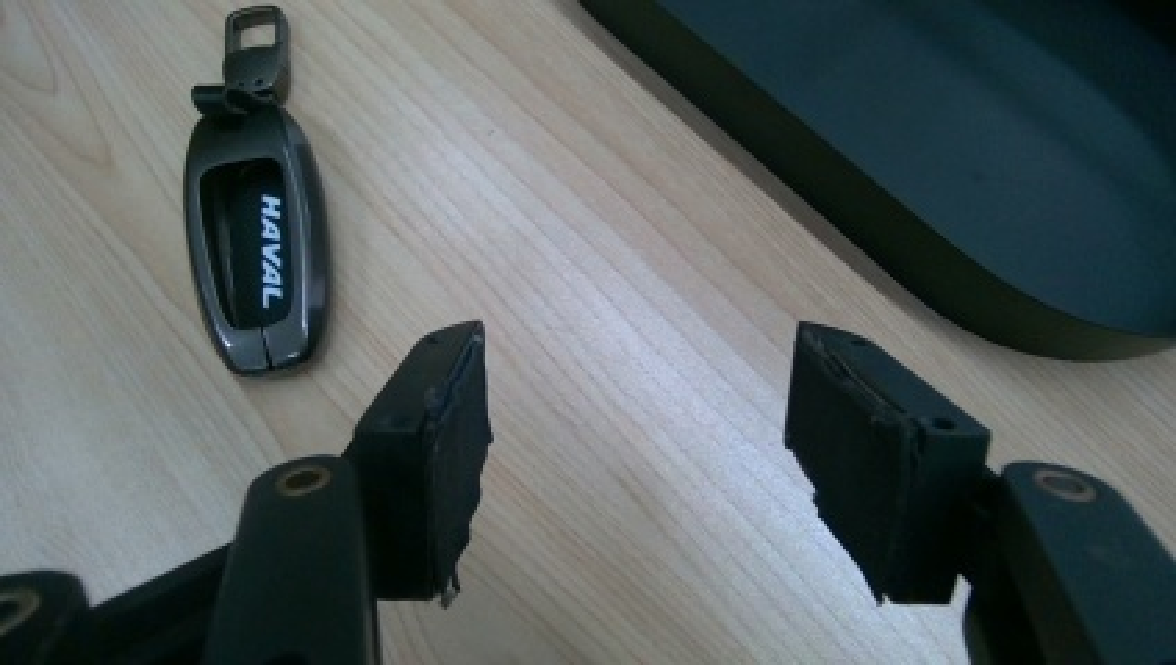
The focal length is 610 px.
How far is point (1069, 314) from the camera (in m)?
0.163
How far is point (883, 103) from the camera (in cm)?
21.5
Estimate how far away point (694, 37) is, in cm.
19.0
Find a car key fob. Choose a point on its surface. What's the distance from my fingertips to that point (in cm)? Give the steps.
Where the fingertips would meet: pixel (634, 367), depth ≈ 11.2 cm
Car key fob: pixel (256, 214), depth ≈ 18.8 cm
Forward = object depth - fingertip depth = 18.8 - 11.2 = 7.6 cm
Right of the fingertips ≈ -11.2 cm
Down from the fingertips ≈ -4.3 cm
Distance = √(forward² + right² + down²) = √(7.6² + (-11.2)² + (-4.3)²) = 14.2 cm
